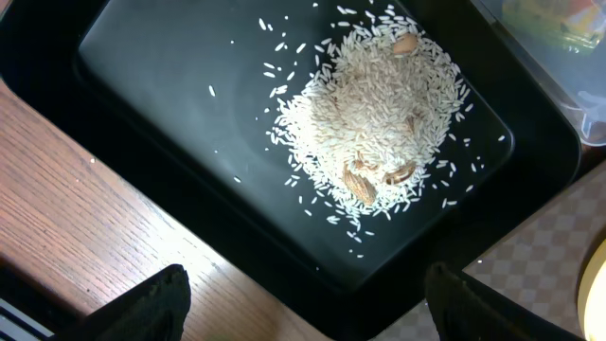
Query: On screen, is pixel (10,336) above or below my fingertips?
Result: below
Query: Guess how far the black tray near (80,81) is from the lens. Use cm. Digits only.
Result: 19.1
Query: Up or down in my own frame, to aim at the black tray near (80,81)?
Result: up
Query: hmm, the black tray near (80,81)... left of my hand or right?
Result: left
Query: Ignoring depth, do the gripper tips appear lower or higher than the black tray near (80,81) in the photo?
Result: lower
